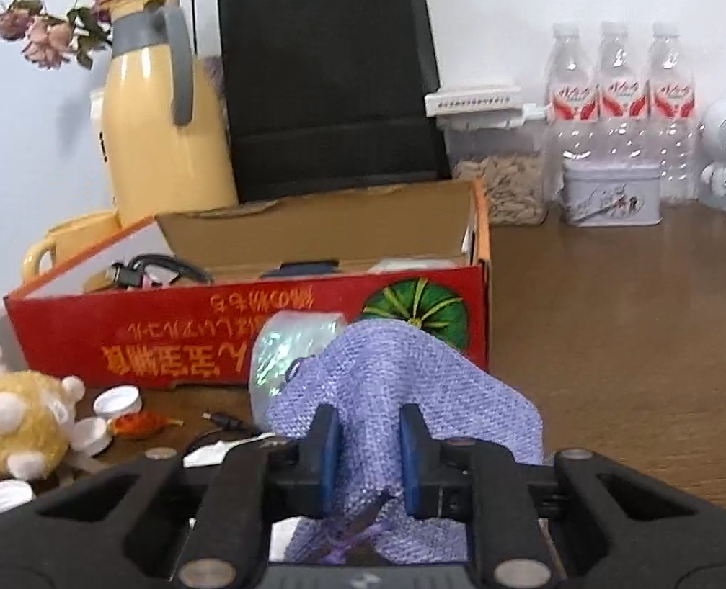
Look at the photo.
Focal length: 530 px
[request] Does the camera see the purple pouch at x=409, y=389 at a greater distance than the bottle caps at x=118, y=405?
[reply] No.
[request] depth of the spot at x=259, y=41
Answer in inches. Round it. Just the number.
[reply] 23
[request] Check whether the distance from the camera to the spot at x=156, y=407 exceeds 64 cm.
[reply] No.
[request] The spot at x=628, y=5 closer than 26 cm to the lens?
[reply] No.
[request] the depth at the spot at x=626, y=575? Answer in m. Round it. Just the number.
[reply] 0.05
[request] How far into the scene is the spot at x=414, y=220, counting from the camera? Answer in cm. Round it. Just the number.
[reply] 48
